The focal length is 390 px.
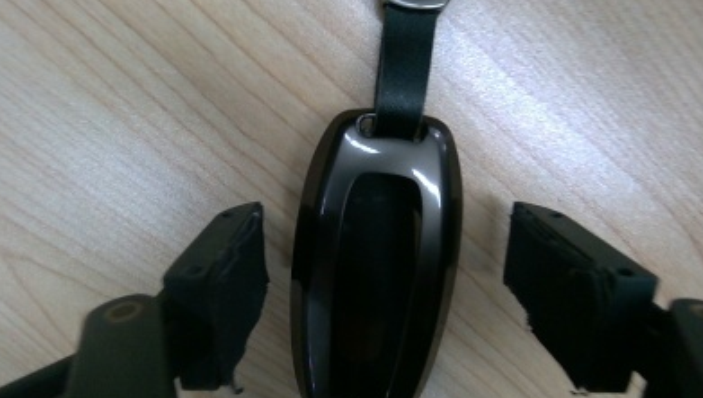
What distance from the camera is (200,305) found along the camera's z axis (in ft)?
0.206

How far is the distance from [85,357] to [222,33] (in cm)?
8.1

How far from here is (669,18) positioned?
0.098 meters

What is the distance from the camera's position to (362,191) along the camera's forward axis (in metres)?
0.092

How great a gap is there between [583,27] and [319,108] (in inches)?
2.75

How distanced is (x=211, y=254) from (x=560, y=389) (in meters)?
0.113

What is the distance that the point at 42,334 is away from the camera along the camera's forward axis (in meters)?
0.120

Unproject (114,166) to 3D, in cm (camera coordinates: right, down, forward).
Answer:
(-6.7, -0.9, 10.9)

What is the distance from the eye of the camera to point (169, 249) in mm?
113

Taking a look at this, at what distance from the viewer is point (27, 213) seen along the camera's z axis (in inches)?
4.43

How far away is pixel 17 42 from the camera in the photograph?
0.103m

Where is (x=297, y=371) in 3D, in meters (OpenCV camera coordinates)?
(-0.015, 0.047, 0.105)

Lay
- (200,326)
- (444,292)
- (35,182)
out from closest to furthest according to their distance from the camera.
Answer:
(200,326) < (444,292) < (35,182)

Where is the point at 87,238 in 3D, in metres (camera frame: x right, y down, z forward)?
(-0.078, 0.012, 0.113)

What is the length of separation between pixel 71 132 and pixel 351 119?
8.0 cm

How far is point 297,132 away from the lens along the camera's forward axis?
10.6 cm

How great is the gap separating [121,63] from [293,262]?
0.231 feet

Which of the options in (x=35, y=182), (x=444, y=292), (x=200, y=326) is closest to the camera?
(x=200, y=326)

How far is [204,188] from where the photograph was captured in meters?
0.109

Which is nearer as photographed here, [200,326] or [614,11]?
[200,326]

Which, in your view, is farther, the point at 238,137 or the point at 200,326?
the point at 238,137

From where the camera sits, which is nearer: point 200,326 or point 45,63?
point 200,326

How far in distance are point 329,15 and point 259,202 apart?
0.171 feet
